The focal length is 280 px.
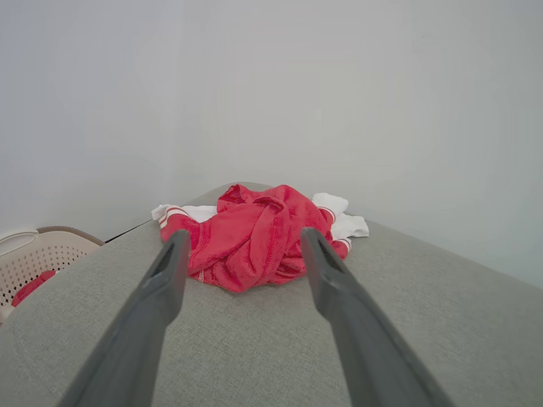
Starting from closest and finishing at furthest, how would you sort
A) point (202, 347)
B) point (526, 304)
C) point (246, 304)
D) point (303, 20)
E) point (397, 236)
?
point (202, 347) < point (246, 304) < point (526, 304) < point (397, 236) < point (303, 20)

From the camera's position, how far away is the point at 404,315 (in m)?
0.307

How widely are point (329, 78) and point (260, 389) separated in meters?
0.599

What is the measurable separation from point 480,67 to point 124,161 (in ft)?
2.701

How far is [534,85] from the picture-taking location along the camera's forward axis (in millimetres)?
511

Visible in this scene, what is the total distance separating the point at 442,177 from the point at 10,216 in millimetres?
886

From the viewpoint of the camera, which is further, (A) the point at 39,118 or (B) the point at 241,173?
(B) the point at 241,173

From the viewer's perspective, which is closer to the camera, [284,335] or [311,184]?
[284,335]

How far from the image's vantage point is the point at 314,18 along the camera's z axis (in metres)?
0.594

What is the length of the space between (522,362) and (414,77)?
0.500 metres

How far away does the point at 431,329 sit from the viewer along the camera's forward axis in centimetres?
29.7

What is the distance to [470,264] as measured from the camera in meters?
0.447

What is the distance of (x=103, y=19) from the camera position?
53.6cm

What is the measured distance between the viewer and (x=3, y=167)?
1.516 feet

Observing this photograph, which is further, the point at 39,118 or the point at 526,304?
the point at 39,118

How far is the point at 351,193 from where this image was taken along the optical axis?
0.681 meters

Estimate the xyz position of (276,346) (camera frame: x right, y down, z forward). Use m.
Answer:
(0.004, 0.128, 0.250)

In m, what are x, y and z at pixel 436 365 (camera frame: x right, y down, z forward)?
(0.149, 0.147, 0.262)

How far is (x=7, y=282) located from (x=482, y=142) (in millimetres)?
992

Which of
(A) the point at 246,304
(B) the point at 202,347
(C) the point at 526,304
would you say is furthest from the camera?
(C) the point at 526,304

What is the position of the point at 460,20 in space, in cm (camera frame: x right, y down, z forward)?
(34.9, -33.9, 51.6)

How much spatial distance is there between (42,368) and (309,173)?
0.609 metres

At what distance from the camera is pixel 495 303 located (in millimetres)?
363
